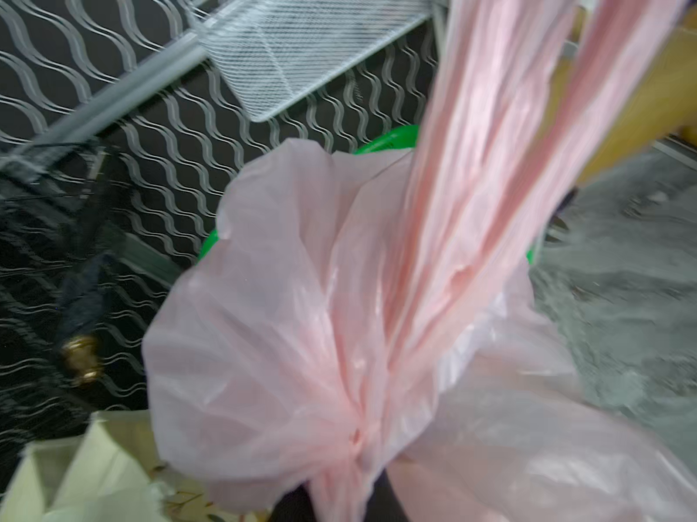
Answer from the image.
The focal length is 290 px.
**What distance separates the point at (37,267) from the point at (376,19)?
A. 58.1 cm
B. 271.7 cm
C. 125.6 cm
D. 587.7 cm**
A. 58.1 cm

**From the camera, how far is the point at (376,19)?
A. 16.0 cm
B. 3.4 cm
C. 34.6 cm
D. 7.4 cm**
C. 34.6 cm

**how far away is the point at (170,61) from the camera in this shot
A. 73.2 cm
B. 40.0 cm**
B. 40.0 cm

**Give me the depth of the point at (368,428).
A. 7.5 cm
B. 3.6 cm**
A. 7.5 cm

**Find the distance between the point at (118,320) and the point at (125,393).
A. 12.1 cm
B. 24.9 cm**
A. 12.1 cm

